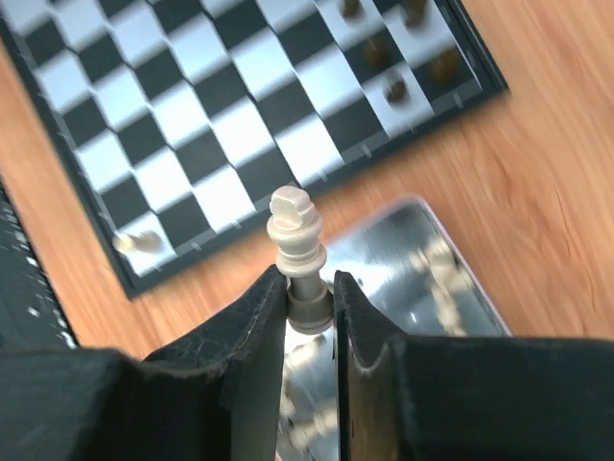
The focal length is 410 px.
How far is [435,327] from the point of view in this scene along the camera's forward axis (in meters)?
0.300

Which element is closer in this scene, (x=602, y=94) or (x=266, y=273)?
(x=266, y=273)

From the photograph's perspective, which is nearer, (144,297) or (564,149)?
(564,149)

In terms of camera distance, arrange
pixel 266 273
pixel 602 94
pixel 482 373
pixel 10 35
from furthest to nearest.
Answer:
pixel 10 35 → pixel 602 94 → pixel 266 273 → pixel 482 373

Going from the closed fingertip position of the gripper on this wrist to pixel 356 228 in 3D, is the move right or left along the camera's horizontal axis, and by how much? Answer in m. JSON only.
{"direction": "right", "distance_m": 0.036}

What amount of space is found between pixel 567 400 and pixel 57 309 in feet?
1.333

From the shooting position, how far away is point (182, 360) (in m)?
0.072

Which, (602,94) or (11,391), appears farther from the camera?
(602,94)

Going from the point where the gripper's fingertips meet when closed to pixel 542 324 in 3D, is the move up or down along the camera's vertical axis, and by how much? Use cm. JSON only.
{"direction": "down", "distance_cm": 5.1}

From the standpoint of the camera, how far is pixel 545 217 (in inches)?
11.27

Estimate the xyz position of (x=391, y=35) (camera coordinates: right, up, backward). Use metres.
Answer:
(0.059, 0.135, -0.281)

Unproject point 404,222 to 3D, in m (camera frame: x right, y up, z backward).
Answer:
(0.072, 0.006, -0.301)

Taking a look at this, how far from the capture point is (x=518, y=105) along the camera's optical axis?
0.287m

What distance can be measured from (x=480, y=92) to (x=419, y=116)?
0.141ft

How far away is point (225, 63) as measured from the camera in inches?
11.92

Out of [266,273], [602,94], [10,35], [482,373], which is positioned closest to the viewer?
[482,373]

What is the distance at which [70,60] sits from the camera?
325 millimetres

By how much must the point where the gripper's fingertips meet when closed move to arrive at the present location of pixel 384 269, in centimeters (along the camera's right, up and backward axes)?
(5.6, -1.2, -15.5)

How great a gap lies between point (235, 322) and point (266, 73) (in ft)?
0.800

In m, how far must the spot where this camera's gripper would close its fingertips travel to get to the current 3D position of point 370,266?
0.163

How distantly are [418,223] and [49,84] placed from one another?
305mm

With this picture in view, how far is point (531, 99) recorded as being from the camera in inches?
11.24

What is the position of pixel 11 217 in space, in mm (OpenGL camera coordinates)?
(-254, 11, -364)

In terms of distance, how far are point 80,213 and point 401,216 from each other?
264mm

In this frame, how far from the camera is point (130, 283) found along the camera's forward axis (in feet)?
1.057

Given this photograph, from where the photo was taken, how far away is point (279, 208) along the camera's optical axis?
11.7cm

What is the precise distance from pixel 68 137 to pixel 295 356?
243mm
